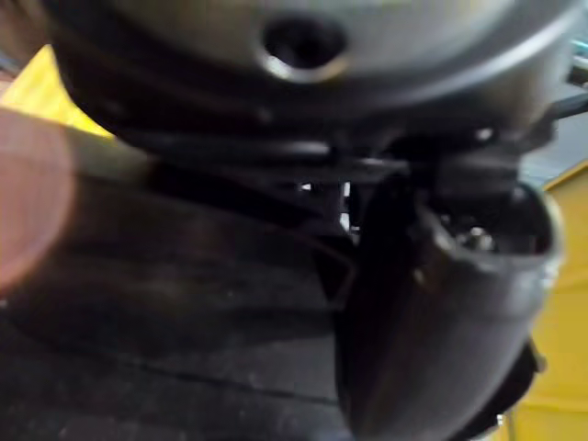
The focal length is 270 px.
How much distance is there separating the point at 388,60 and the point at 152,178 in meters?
0.06

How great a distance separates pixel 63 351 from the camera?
0.11 m

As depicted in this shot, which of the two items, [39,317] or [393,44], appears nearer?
[393,44]

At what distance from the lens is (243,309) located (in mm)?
100

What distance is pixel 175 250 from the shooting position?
3.41 inches

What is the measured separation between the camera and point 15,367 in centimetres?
9.8

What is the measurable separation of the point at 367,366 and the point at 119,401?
10.7 centimetres

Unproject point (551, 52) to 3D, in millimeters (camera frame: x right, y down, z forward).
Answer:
(36, -27, 39)

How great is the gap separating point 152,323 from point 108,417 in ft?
0.14

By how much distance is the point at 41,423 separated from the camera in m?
0.10

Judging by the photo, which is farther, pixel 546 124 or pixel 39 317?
pixel 39 317

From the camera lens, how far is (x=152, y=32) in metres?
0.04

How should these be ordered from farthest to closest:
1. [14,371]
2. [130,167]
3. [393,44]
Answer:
[14,371], [130,167], [393,44]

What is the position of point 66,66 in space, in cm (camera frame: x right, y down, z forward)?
(-4.1, -2.9, 4.6)

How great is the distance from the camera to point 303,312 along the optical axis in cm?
9.5

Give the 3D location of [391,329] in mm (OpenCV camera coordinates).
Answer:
(17, 18, 55)

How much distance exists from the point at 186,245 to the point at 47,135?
0.04m

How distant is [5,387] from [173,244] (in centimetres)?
8.5

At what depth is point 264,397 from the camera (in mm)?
121

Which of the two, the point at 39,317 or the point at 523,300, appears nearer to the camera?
the point at 523,300

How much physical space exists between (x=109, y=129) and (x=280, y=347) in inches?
3.48

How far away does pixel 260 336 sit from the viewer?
0.10 m

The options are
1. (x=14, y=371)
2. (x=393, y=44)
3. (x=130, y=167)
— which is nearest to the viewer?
(x=393, y=44)
